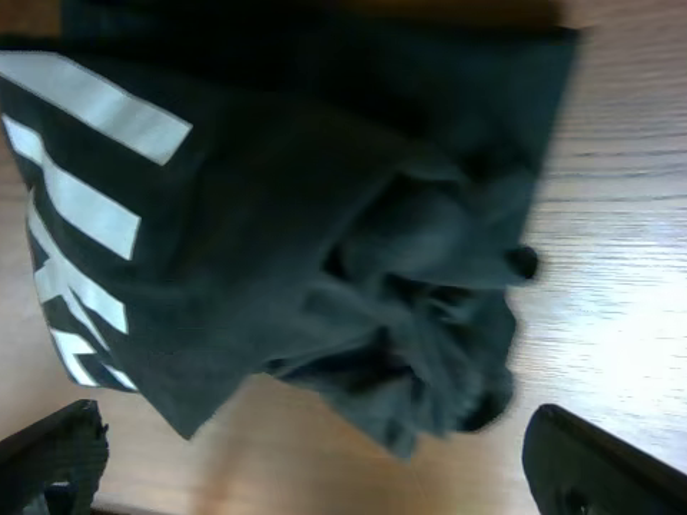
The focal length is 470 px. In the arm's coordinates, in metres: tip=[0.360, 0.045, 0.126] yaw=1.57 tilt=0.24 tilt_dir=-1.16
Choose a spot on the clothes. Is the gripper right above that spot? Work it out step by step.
Clothes: pixel (289, 215)
Where the gripper would land: (365, 247)
Error right in the image: about -0.025 m
Error up in the image: about 0.012 m
Image right, in the arm's axes = (cos(yaw), sin(yaw)) = (cos(1.57), sin(1.57)) = (0.001, 1.000)
Image up, in the arm's axes = (-sin(yaw), cos(yaw)) = (-1.000, 0.001)
Move = error right * image right + error up * image up = -0.025 * (0.001, 1.000) + 0.012 * (-1.000, 0.001) = (-0.012, -0.025) m
Target = tip + move = (0.360, 0.045) + (-0.012, -0.025) = (0.348, 0.020) m
Distance to move = sqrt((-0.012)^2 + (-0.025)^2) = 0.028 m
Lined up (within 0.02 m)? 0.028 >= 0.02, so no
